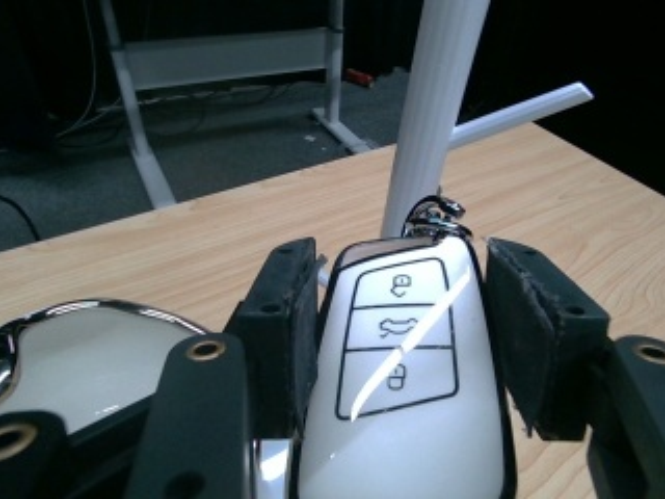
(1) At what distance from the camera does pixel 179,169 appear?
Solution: approx. 1.65 m
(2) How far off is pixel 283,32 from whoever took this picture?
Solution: approx. 1.63 m
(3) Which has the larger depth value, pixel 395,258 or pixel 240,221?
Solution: pixel 240,221
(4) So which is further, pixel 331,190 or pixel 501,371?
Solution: pixel 331,190
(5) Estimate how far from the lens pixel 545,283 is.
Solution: approx. 0.08 m
